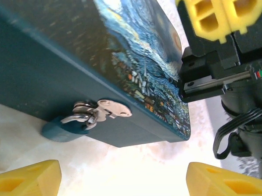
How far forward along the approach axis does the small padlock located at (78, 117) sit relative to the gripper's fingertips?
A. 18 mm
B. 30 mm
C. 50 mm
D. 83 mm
A
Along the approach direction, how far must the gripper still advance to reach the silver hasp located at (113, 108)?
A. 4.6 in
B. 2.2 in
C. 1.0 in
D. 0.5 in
D
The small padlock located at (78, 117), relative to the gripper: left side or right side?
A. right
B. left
B
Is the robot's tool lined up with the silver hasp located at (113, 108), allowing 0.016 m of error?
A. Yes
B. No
B
